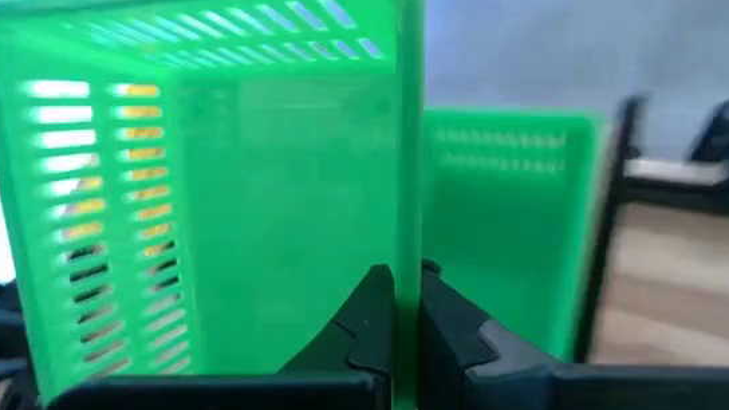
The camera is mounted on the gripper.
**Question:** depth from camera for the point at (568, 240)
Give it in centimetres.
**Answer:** 23.3 centimetres

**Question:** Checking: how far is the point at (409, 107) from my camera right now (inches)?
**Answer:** 3.2 inches

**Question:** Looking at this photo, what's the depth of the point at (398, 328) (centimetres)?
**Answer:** 8.7 centimetres

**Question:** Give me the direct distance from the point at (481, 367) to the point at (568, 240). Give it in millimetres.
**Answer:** 196 millimetres

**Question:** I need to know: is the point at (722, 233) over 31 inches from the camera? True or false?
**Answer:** False

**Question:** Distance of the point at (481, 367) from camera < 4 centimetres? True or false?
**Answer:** False

